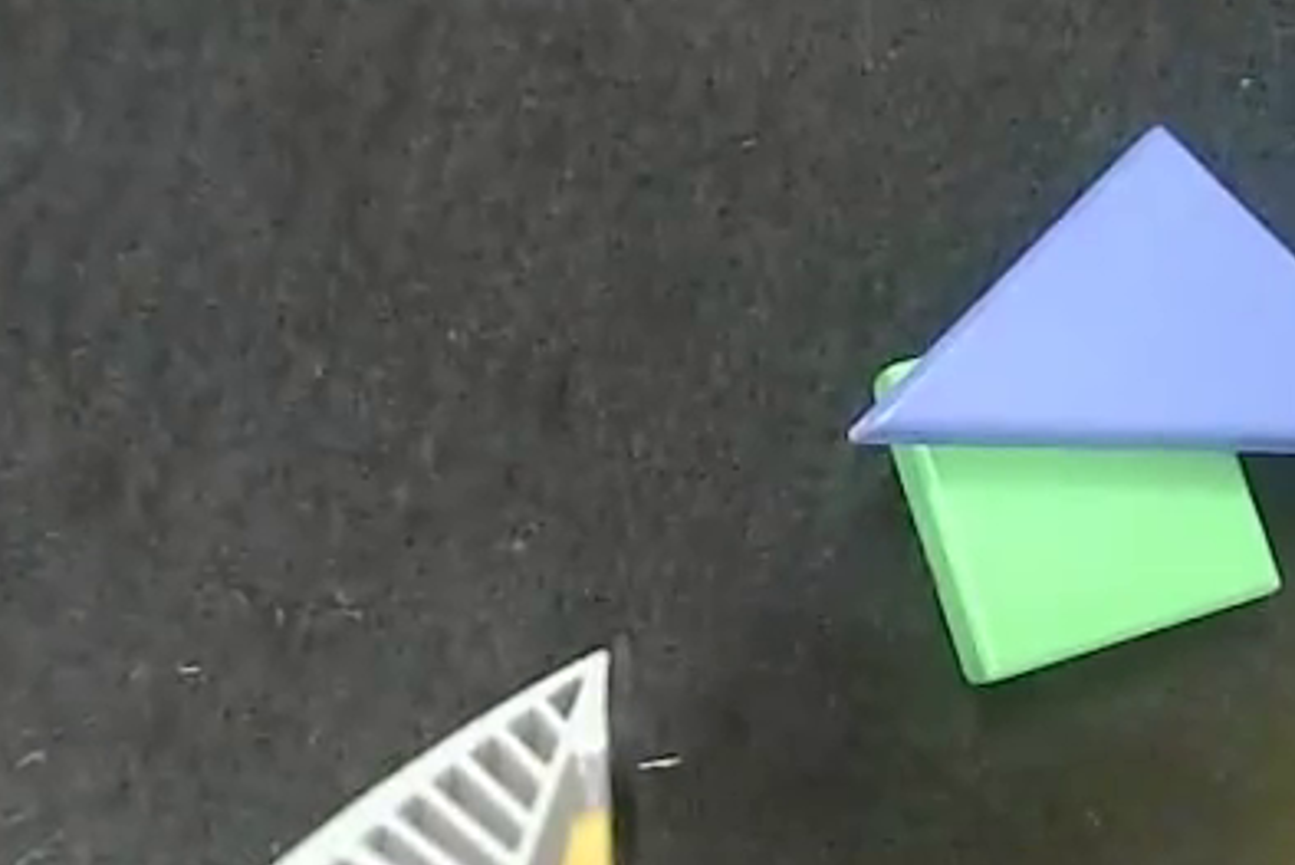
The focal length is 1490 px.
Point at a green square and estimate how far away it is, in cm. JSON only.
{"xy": [1059, 550], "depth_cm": 15.7}
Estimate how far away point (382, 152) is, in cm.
16.6
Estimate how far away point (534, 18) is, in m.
0.17
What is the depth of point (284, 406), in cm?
16.1
